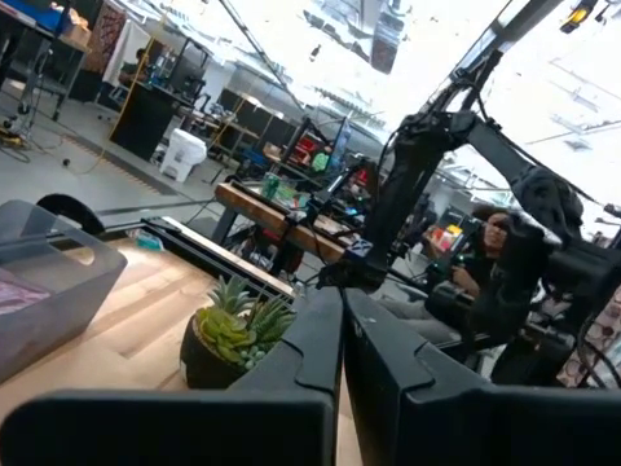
Q1. As seen in the photo, which lies farther from the camera: the point at [255, 105] or the point at [267, 225]?
A1. the point at [255, 105]

Q2. Is the distance from the camera to the point at [135, 153] greater than the distance to the point at [237, 404]? (yes/no)
A2. yes

Q3. please estimate depth for the point at [136, 373]
Measure in m.
A3. approx. 0.41 m

Q4. Can you tell how far the point at [353, 36] is from the camera in m?
A4. approx. 4.95 m

Q5. Give the depth of the point at [289, 29] relative to the camera. Measure in m.
A5. approx. 5.01 m

Q6. What's the as-the-crow-flies distance from the point at [267, 225] to the point at [237, 404] in m?
A6. approx. 1.77 m

